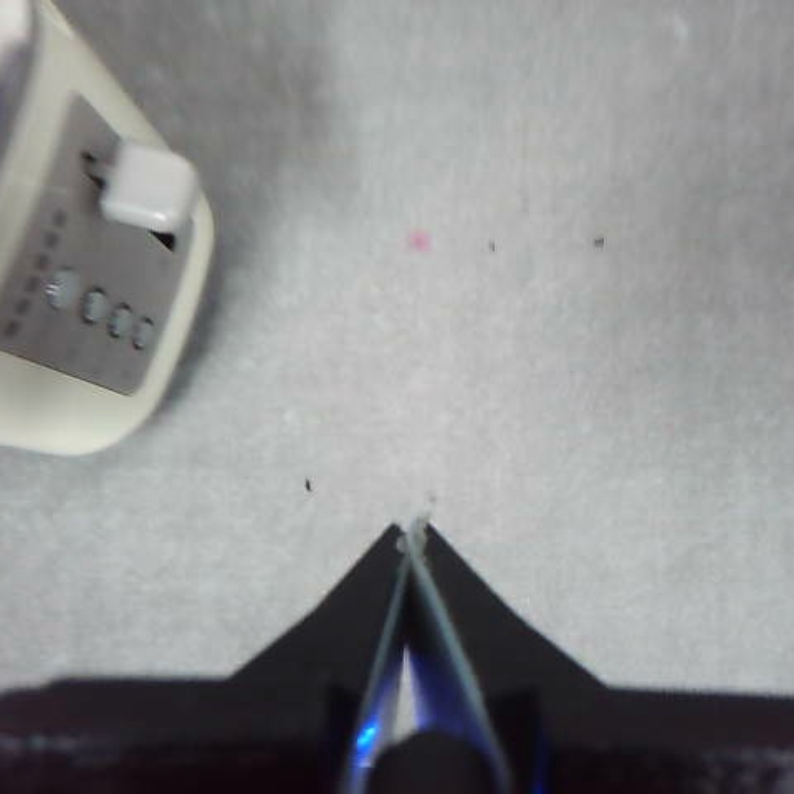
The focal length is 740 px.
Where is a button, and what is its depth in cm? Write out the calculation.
Location: (63, 288)
Edge pixels: (53, 307), (71, 270)
Size in pixels = √((71 − 53)² + (307 − 270)²) = 41 px
Physical size ≈ 1.4 cm
Distance from the camera = focal length × physical size ÷ size in pixels = 740 × 1.4 ÷ 41 = 25.3 cm
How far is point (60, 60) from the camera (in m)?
0.221
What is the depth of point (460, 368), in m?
0.361
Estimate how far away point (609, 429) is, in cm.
35.2
